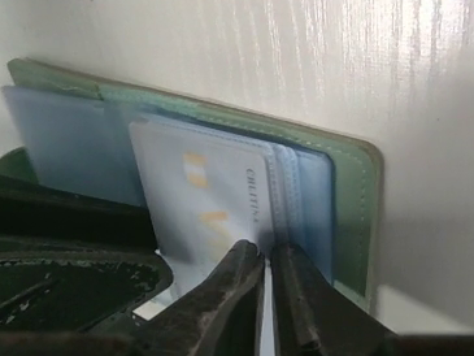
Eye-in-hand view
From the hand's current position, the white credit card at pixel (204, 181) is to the left.
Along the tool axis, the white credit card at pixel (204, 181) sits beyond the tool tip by 20 mm.
